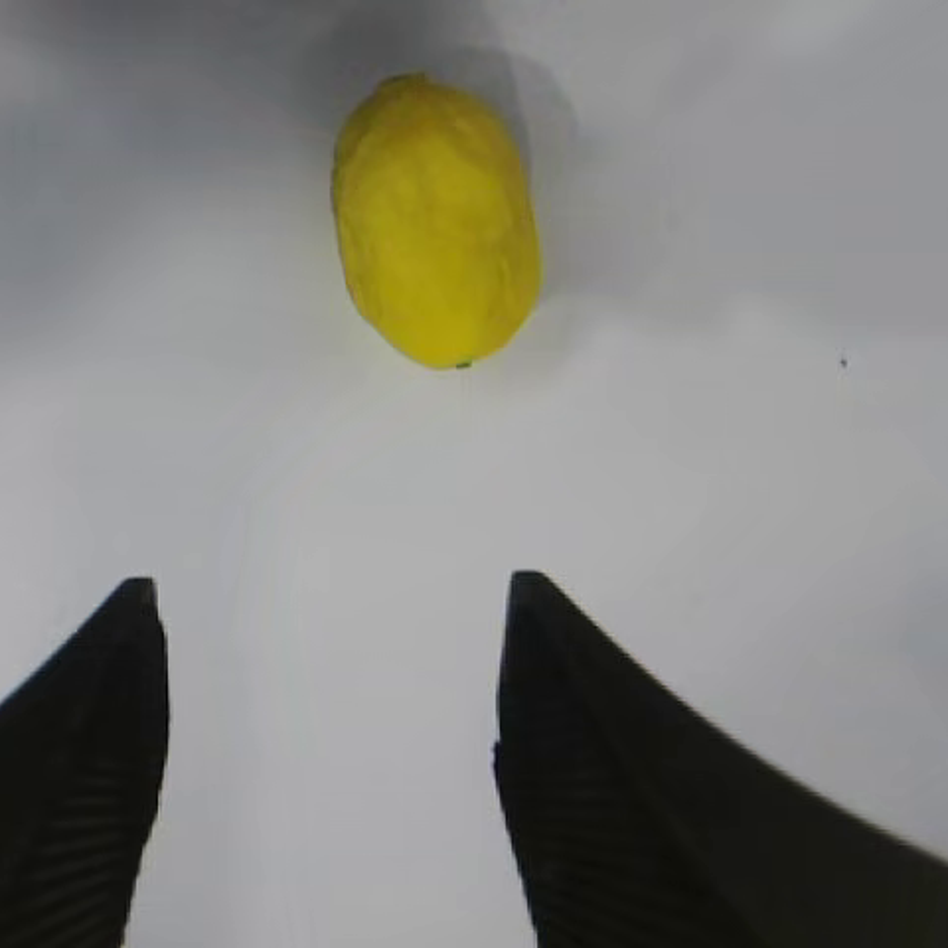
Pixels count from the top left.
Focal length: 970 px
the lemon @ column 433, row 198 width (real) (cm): 5
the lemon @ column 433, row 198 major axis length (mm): 73
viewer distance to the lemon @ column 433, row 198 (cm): 22
